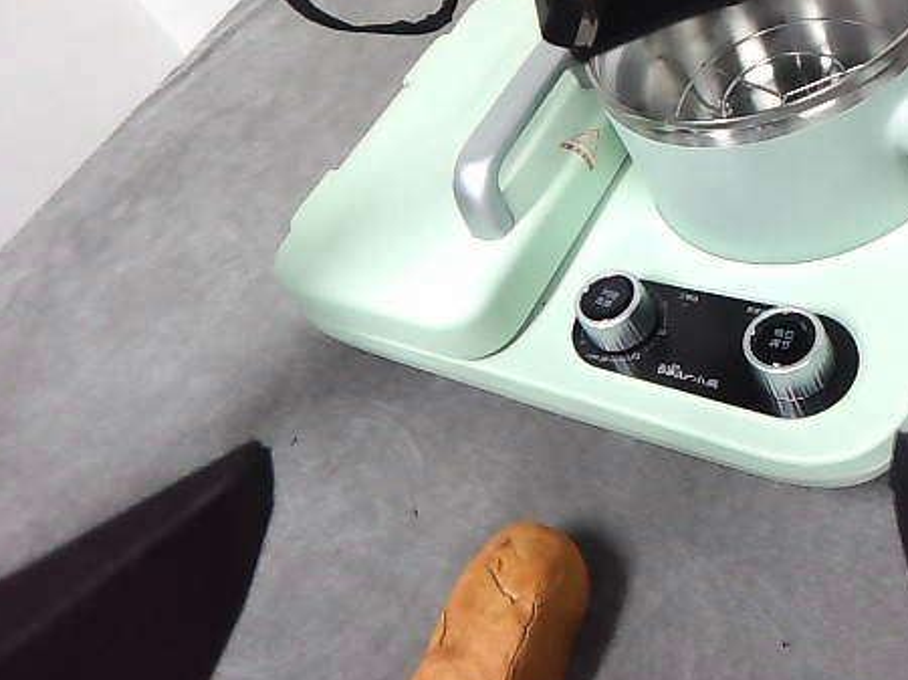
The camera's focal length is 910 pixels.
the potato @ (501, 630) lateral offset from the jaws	3.2 centimetres to the left.
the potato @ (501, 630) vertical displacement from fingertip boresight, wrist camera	19.8 centimetres down.
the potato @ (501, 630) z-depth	35.9 centimetres.
